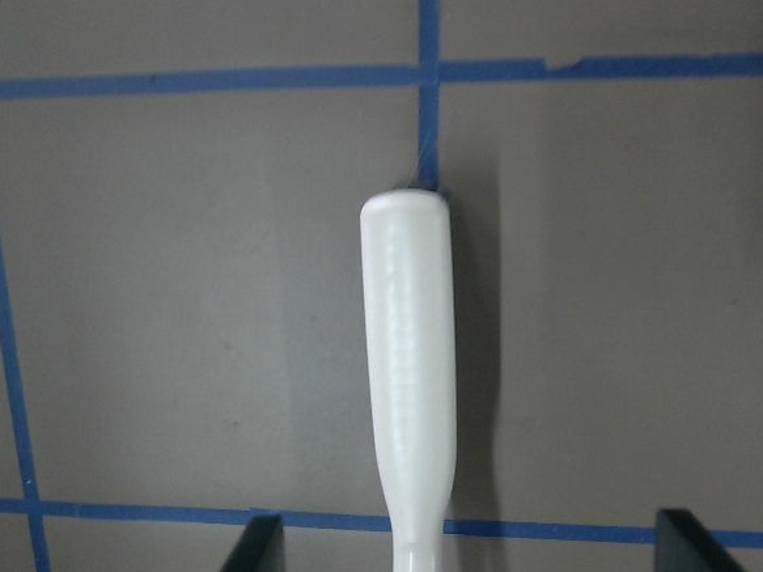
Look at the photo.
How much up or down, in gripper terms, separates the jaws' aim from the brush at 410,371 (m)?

up: 0.020 metres

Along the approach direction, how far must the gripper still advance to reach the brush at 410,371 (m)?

0.105 metres

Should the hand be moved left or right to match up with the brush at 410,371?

left

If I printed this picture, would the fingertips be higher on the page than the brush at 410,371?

no

